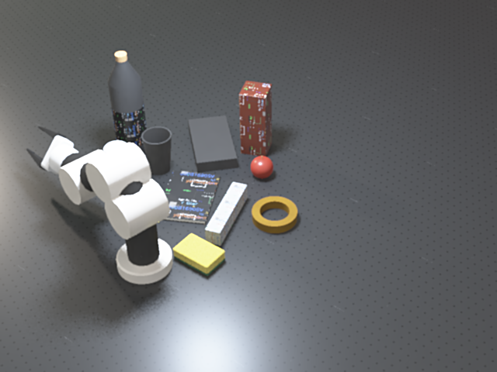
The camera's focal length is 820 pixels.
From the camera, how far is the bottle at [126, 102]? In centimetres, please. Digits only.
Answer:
218
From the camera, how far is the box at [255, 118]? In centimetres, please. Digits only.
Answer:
222
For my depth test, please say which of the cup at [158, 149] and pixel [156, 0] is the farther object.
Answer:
pixel [156, 0]
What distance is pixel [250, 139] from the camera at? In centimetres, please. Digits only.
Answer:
227
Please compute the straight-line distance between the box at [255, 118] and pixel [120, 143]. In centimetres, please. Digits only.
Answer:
37
